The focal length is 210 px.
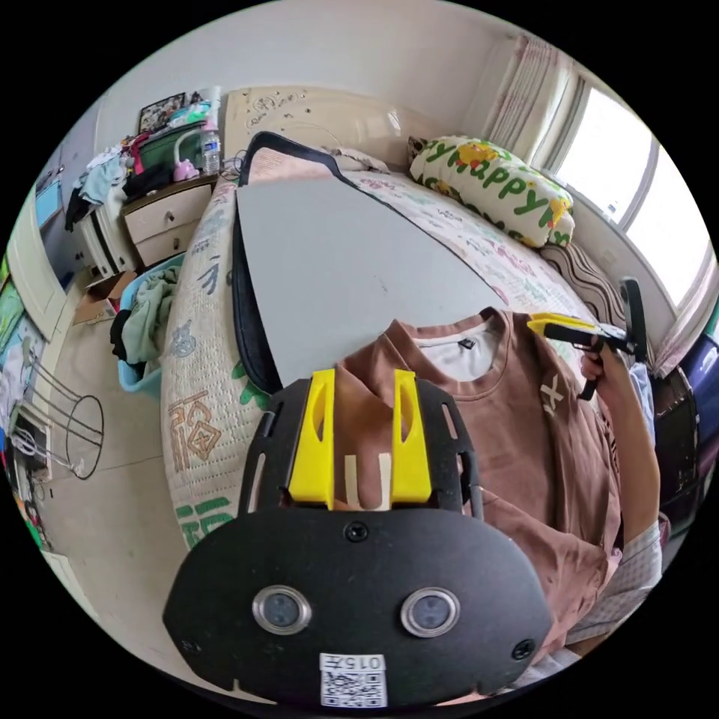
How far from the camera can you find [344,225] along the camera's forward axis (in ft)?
1.578

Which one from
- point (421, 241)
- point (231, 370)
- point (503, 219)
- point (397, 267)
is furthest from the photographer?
point (503, 219)

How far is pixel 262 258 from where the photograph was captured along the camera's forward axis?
0.343 metres

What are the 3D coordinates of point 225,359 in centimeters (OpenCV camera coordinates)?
(-18.2, -0.9, 24.6)

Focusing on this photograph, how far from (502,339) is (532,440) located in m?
0.173

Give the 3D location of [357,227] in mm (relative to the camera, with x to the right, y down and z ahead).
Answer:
(-12, -373, 492)

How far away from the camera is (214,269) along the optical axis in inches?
13.39

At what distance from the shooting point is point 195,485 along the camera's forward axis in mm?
166

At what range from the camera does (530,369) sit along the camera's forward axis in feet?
0.997

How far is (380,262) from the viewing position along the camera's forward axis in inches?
15.82

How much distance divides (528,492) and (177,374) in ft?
1.673

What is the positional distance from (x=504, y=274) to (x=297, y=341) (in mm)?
681

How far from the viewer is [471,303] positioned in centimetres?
38.9

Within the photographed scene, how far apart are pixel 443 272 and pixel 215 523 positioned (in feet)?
1.914

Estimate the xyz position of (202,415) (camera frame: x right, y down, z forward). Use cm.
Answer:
(-19.3, 5.9, 20.7)

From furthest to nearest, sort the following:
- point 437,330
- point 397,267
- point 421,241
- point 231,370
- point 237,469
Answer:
point 421,241 > point 397,267 > point 437,330 > point 231,370 > point 237,469

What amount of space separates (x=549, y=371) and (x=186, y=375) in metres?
0.581

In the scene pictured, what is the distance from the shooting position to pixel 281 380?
0.737 ft

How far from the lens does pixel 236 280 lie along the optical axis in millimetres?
311

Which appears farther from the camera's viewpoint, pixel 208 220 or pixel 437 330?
pixel 208 220

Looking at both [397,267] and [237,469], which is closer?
[237,469]

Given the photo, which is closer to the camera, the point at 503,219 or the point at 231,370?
the point at 231,370

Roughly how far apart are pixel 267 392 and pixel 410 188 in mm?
1468
